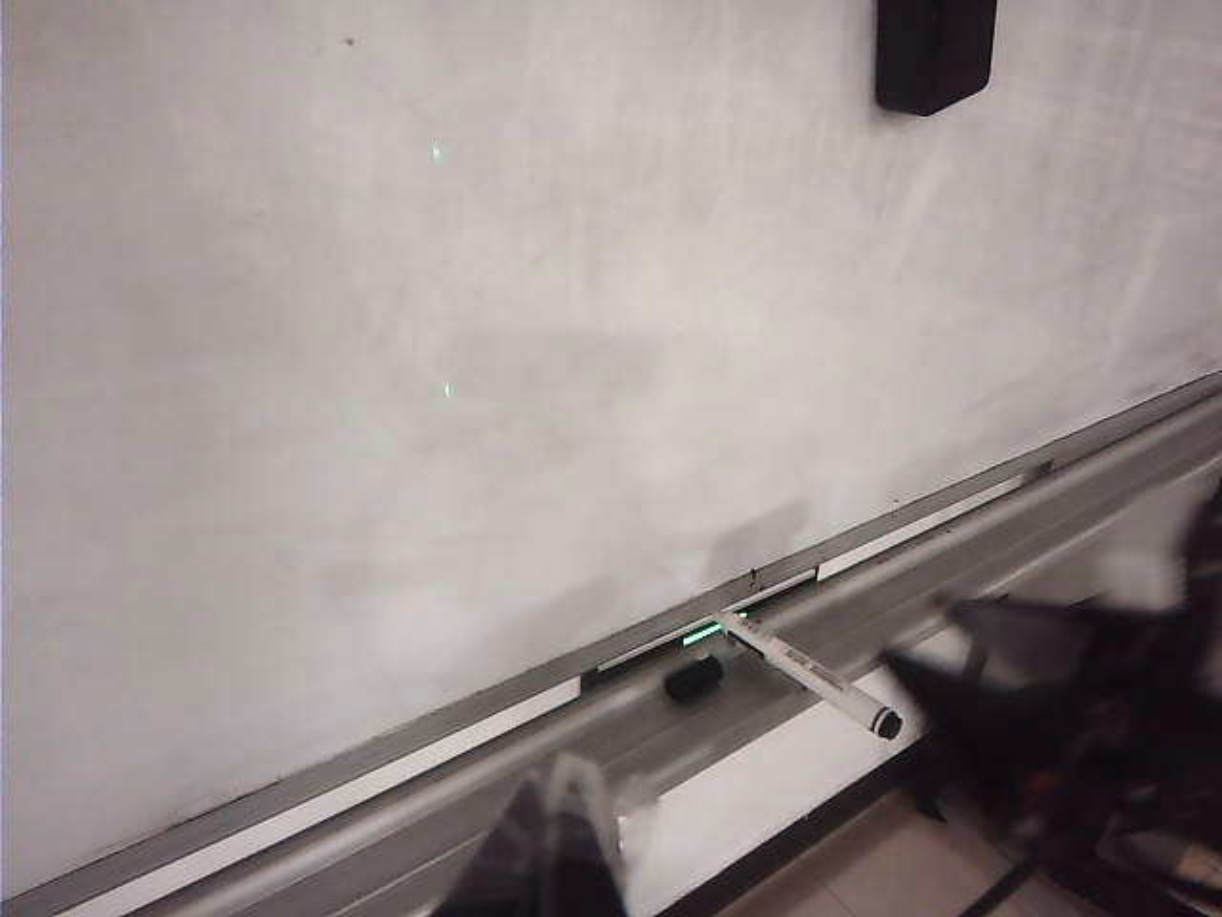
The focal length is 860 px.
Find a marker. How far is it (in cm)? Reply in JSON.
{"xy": [778, 654], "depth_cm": 49.3}
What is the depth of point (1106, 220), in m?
0.59
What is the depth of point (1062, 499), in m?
0.69
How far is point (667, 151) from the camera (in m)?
0.35
